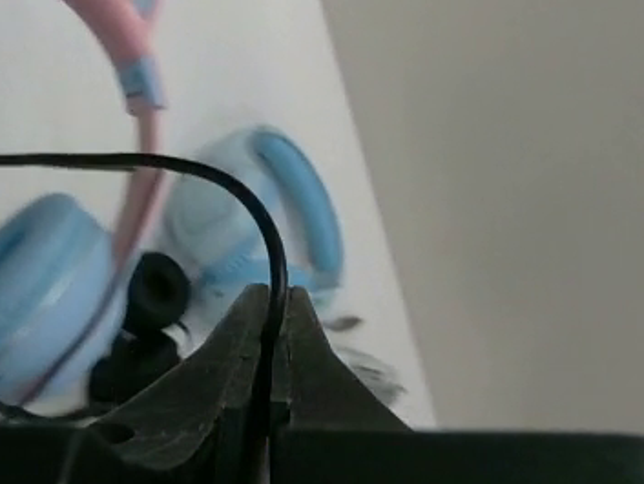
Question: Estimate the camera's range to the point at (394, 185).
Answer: In this image, the depth of the point at (394, 185) is roughly 91.5 cm.

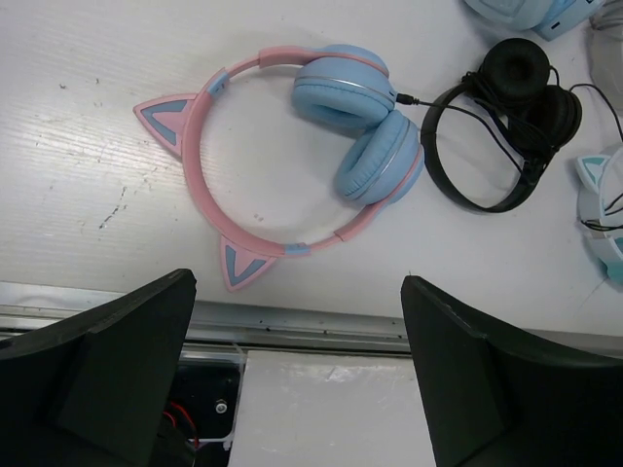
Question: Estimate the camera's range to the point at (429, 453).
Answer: In this image, the depth of the point at (429, 453) is roughly 44.1 cm.

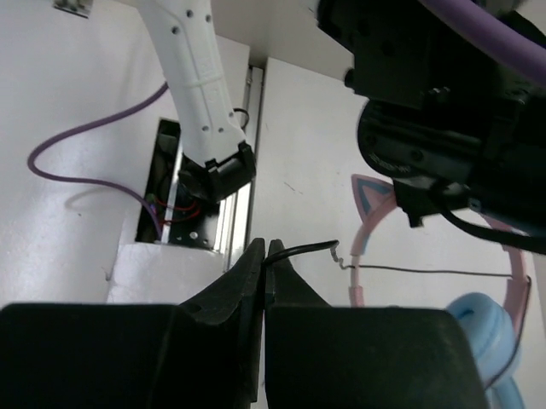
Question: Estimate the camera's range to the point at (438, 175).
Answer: In this image, the depth of the point at (438, 175) is roughly 16.2 cm.

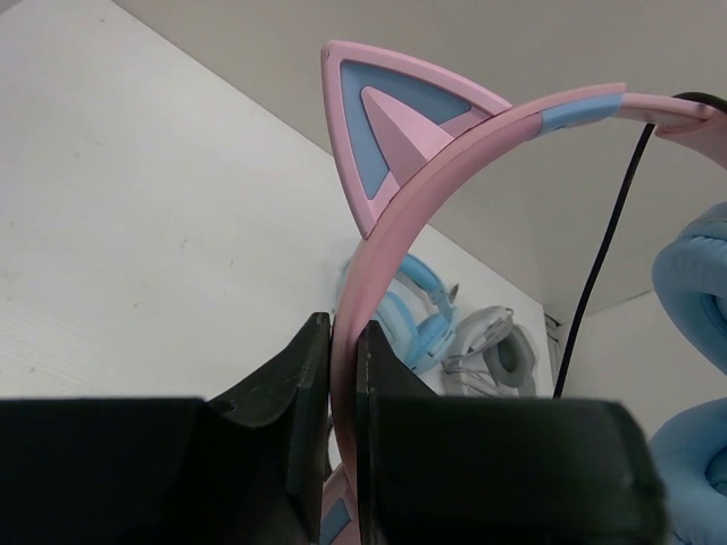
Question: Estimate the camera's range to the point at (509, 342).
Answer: In this image, the depth of the point at (509, 342) is roughly 78.9 cm.

